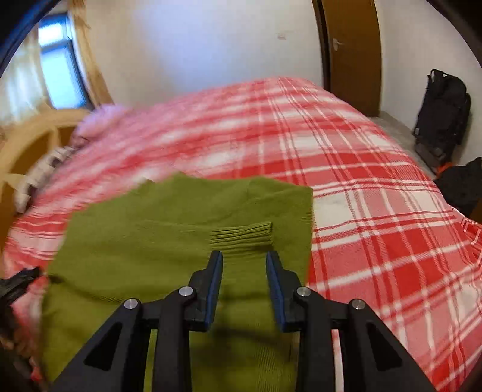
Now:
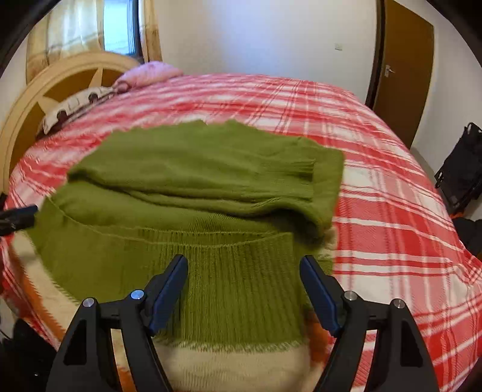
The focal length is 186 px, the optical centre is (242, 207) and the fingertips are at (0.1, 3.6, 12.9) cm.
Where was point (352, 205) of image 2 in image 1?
[330, 259]
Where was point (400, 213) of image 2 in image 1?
[391, 243]
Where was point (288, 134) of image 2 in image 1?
[242, 170]
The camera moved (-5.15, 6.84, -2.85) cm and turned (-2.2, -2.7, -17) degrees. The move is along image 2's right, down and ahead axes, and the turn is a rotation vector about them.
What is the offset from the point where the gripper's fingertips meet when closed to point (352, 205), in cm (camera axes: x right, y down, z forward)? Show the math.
In image 1: (330, 259)
Lens distortion: too large to triangulate
Depth ≈ 18.2 cm
Right of the camera ≈ 12.3 cm
Down from the camera ≈ -0.2 cm
Offset = (right, down, depth) - fingertips = (12.3, -0.2, 18.2) - (0.1, 3.6, 12.9) = (12.2, -3.8, 5.3) cm
Would closing now pinch that exact spot? no
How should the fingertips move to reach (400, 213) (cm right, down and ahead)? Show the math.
In image 1: (391, 243)
Lens distortion: too large to triangulate
Depth ≈ 17.0 cm
Right of the camera ≈ 19.7 cm
Down from the camera ≈ 0.8 cm
Offset = (right, down, depth) - fingertips = (19.7, 0.8, 17.0) - (0.1, 3.6, 12.9) = (19.6, -2.8, 4.1) cm
Would closing now pinch that exact spot? no
